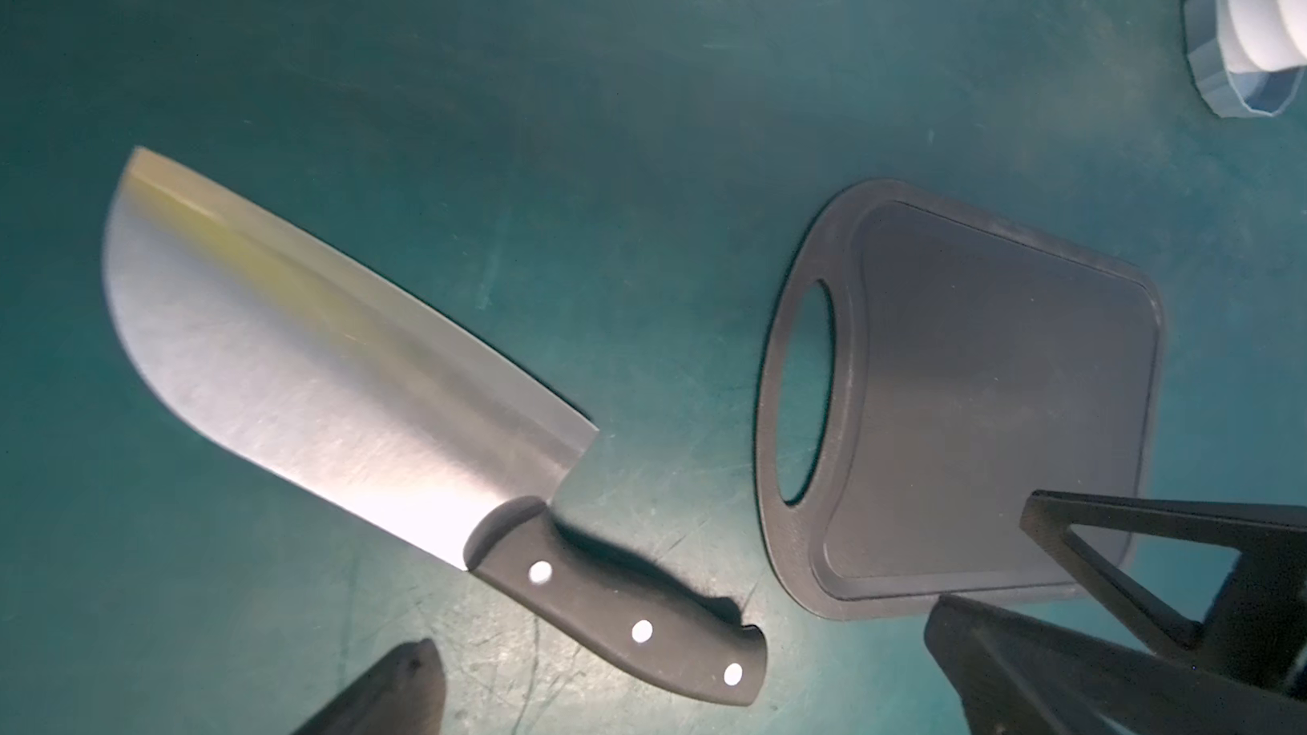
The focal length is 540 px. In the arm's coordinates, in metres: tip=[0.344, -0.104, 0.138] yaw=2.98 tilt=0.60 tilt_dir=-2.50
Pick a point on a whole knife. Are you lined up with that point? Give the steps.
Whole knife: at (410, 418)
Going straight down, the gripper lands at: (565, 454)
Offset right in the image ≈ -0.052 m
Offset up in the image ≈ 0.019 m
Image right, in the arm's axes = (cos(yaw), sin(yaw)) = (cos(2.98), sin(2.98)) = (-0.987, 0.161)
Image up, in the arm's axes = (-sin(yaw), cos(yaw)) = (-0.161, -0.987)
Move = offset right × image right + offset up × image up = -0.052 × (-0.987, 0.161) + 0.019 × (-0.161, -0.987) = (0.048, -0.027) m
Goal = tip + move = (0.344, -0.104) + (0.048, -0.027) = (0.392, -0.131) m
Length of the move = √(0.048² + (-0.027)²) = 0.055 m
Lined up (within 0.02 m)? 0.055 ≥ 0.02, so no
